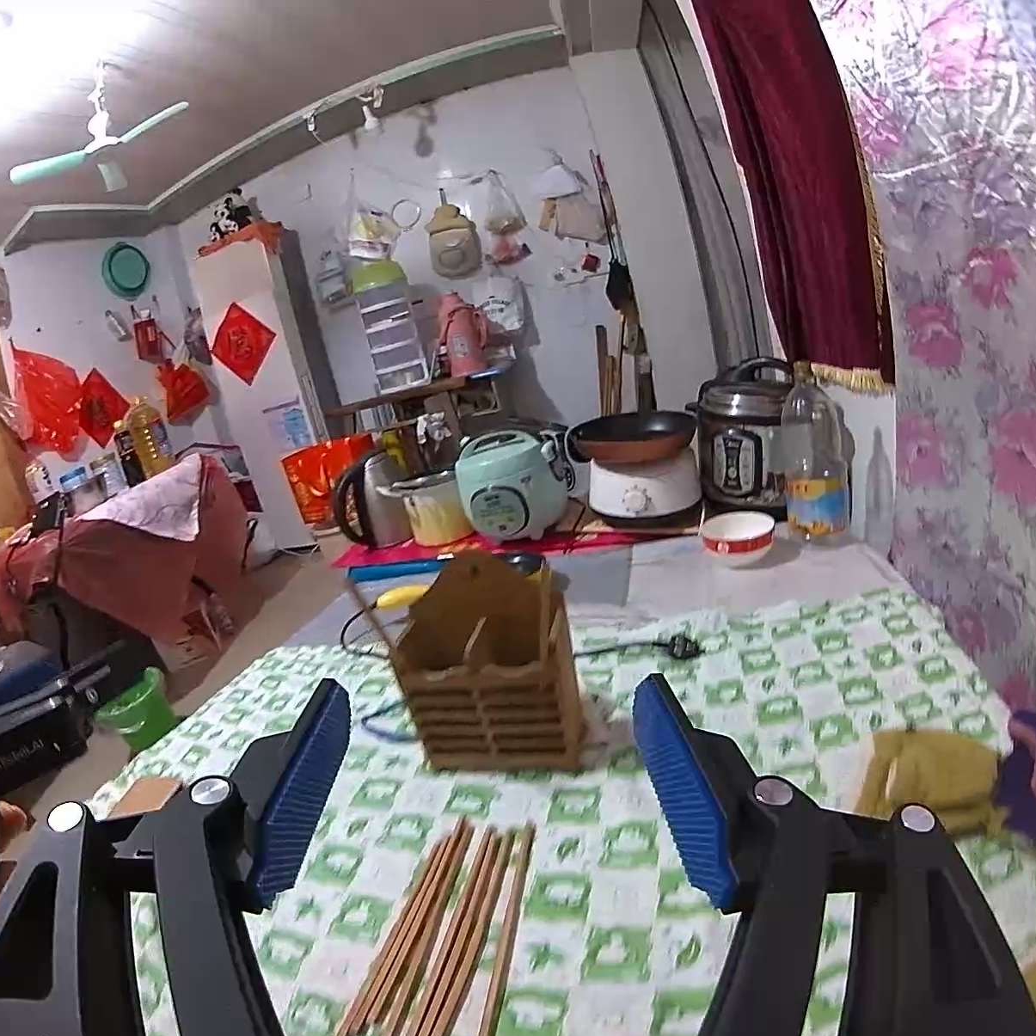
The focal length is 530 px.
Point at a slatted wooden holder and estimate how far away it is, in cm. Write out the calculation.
Location: (484, 653)
Edges: (448, 562), (503, 770)
Span in pixels = √((503 - 448)² + (770 - 562)²) = 215 px
Real span ≈ 19.5 cm
Depth = focal length × real span / span in pixels = 530 × 19.5 / 215 = 48.1 cm
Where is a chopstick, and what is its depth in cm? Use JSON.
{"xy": [527, 836], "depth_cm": 37.3}
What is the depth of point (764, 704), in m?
0.442
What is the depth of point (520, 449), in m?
1.024
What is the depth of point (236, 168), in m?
2.017
